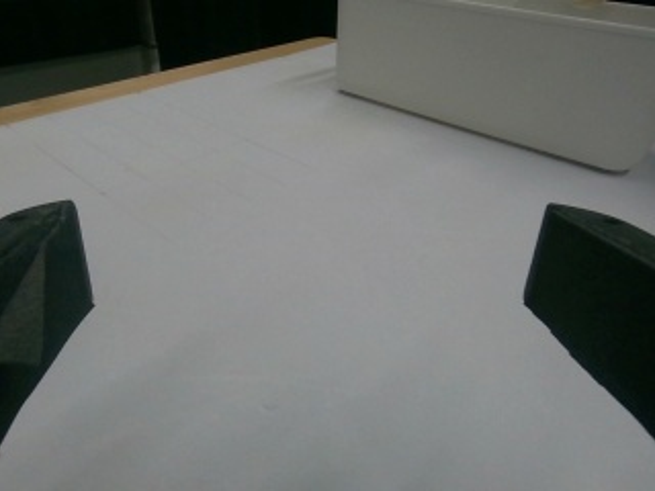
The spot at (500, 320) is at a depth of 212 millimeters.
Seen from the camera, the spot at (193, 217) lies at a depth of 255 millimeters.
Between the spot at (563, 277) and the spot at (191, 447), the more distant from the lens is the spot at (191, 447).
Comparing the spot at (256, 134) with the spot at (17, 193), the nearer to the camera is the spot at (17, 193).
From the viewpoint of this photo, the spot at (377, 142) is 360 millimeters away.
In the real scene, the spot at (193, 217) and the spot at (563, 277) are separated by 212 millimeters, point to point.
